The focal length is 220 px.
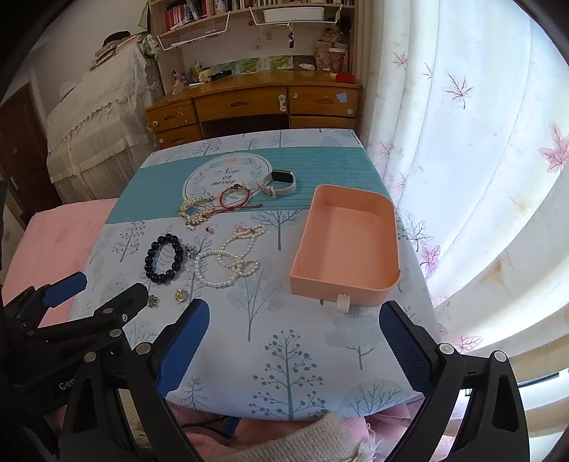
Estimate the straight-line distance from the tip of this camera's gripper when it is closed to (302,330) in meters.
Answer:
0.143

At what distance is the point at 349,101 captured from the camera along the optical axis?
2.804 ft

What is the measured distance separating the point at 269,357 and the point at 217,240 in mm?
203

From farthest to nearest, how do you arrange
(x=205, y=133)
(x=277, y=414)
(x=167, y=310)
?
(x=205, y=133)
(x=167, y=310)
(x=277, y=414)

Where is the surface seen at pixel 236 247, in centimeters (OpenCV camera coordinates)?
(-9.0, 0.6, 33.4)

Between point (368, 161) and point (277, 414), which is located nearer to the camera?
point (277, 414)

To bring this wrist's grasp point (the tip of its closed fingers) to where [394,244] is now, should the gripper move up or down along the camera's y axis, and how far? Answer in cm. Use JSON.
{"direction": "up", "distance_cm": 3.6}

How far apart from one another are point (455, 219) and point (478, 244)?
0.130m

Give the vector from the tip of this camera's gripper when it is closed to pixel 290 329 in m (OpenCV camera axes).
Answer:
(-0.006, 0.069, 0.126)

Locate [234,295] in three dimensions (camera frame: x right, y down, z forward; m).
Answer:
(-0.081, 0.070, 0.286)

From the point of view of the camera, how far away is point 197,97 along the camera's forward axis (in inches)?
33.79

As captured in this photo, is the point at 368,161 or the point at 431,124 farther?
the point at 368,161

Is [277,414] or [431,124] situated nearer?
[277,414]

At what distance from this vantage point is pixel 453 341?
0.256 meters

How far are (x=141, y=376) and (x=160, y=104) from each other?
135.7 cm

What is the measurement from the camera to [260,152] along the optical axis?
0.505 meters

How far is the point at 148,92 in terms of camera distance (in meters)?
0.896

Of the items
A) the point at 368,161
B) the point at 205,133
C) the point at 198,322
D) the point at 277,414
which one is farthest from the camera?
the point at 205,133

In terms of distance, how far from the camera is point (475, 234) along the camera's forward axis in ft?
0.813

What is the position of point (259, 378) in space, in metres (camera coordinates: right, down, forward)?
(-0.040, 0.157, 0.218)

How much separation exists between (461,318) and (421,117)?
47.8 centimetres

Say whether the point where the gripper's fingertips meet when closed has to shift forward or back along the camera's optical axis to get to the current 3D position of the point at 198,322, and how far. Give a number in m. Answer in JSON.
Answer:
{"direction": "back", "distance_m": 0.035}

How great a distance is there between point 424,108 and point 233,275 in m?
0.576

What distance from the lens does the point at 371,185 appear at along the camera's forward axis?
1.357 ft

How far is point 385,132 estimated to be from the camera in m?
0.655

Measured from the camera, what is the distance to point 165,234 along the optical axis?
1.177ft

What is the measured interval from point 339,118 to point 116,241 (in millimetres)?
1045
